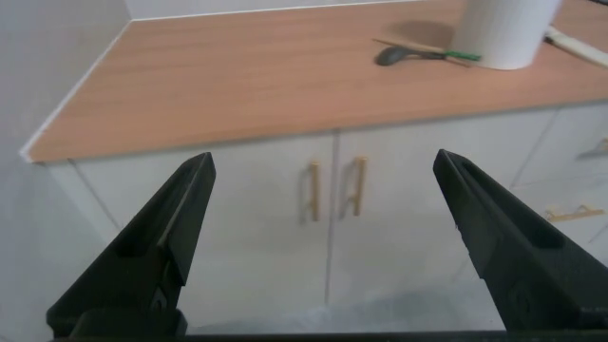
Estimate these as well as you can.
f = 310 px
The distance between the camera and point 409,71 comes out to 22.4 inches.
Of point 330,241 and the holder at 503,32, the shallower in depth is the holder at 503,32.
Point 330,241 and point 600,243 sit about 38.3 inches from each other.
Of point 578,173 and the spoon at 404,55, the lower depth value goes to the spoon at 404,55.
Measured from the camera, point 318,59 is 24.8 inches away.
Relative to point 59,174, point 600,243 is further back by 21.7 inches.
